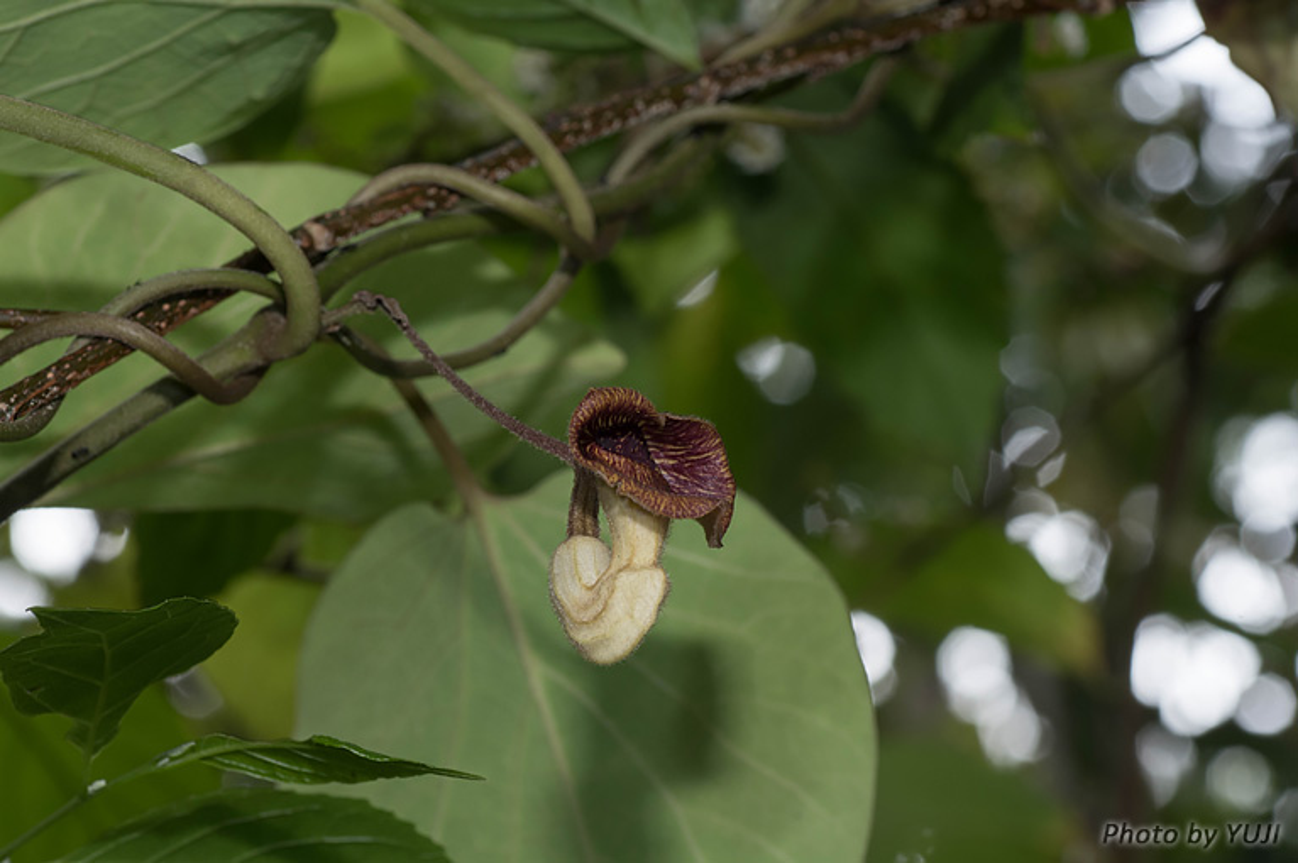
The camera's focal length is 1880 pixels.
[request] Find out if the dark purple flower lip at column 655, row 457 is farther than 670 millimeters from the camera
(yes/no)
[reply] No
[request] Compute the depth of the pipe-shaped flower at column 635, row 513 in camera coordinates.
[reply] 282 millimeters
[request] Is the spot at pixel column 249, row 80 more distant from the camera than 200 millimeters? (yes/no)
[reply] Yes
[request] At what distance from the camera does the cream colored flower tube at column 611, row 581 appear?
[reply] 280 millimeters
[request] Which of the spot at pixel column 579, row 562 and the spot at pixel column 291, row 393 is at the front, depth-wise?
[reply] The spot at pixel column 579, row 562
